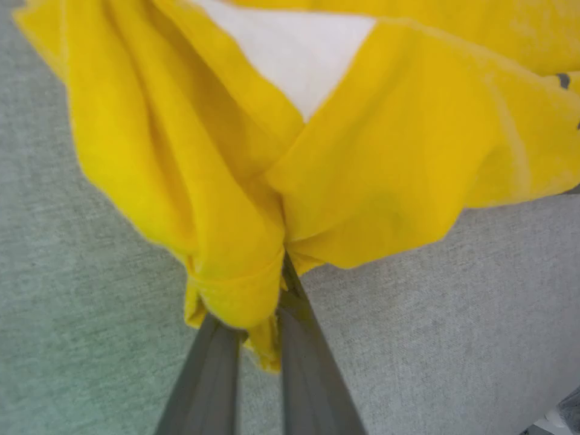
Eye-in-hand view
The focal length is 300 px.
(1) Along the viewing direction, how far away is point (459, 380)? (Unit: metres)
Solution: About 0.147 m.
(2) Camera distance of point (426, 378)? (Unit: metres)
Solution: About 0.138 m.
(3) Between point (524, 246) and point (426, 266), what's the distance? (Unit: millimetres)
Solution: About 62 mm.
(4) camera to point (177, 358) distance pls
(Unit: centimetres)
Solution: About 9.4 cm.
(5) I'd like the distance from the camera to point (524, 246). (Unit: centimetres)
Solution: About 15.1 cm.
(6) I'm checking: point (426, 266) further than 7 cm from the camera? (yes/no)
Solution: Yes.
